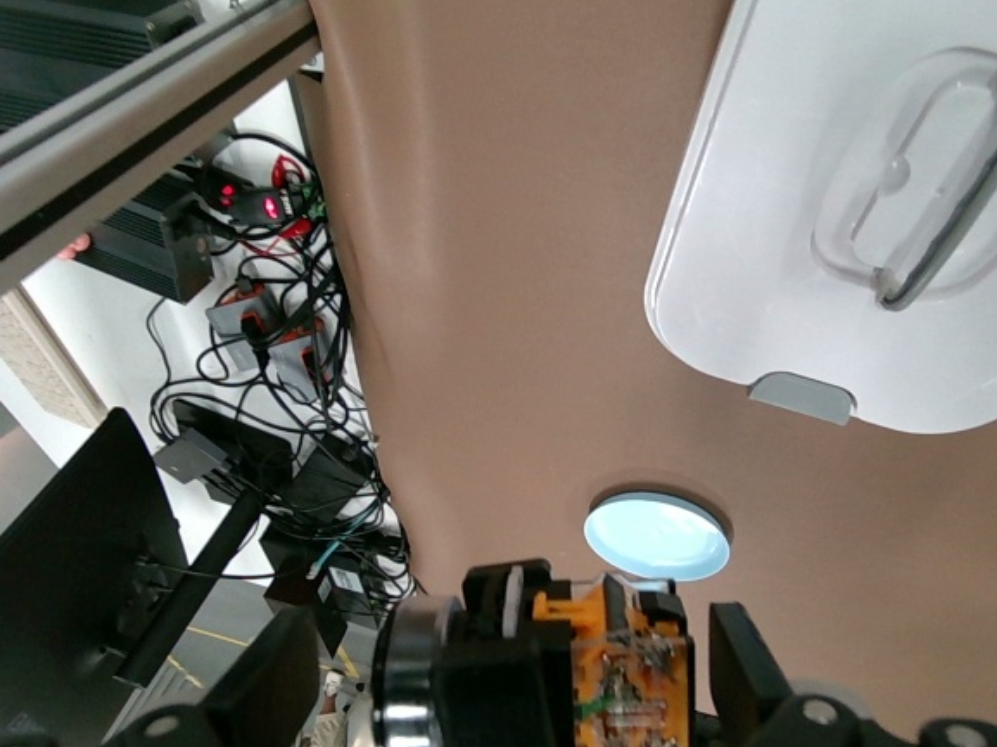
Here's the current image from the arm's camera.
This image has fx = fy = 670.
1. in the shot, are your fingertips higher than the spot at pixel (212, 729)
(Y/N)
Y
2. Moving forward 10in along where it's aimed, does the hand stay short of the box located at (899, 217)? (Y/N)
N
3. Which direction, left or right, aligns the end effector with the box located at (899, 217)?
Right
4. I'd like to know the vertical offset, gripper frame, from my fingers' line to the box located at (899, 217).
Up by 4.6in
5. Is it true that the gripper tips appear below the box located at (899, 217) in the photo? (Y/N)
Y
